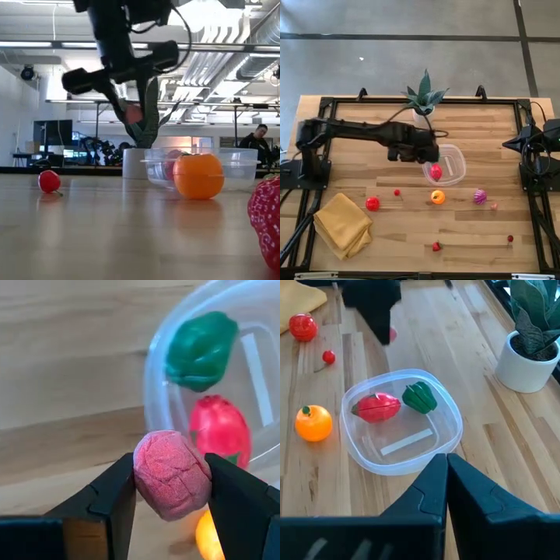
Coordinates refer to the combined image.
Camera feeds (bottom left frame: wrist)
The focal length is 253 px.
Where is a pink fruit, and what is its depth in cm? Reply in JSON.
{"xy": [172, 473], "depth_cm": 8.6}
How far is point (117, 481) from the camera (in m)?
0.077
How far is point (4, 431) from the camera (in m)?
0.175
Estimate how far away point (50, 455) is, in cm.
18.6
